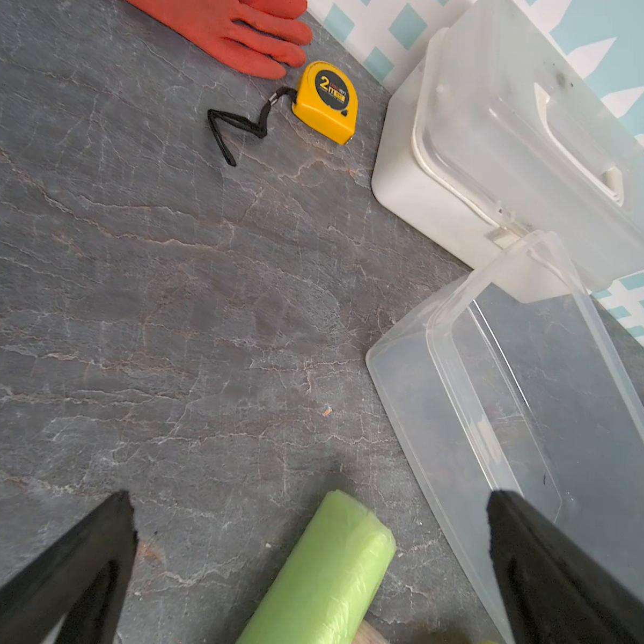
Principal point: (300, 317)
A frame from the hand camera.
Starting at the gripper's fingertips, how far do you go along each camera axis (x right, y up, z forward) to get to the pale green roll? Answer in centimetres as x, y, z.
(0.4, -10.3, 10.6)

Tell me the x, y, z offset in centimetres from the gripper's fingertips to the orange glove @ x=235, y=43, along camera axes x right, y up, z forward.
(-6.0, 26.1, 20.5)

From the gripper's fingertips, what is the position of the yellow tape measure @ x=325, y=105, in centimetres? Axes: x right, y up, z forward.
(1.6, 21.7, 21.6)

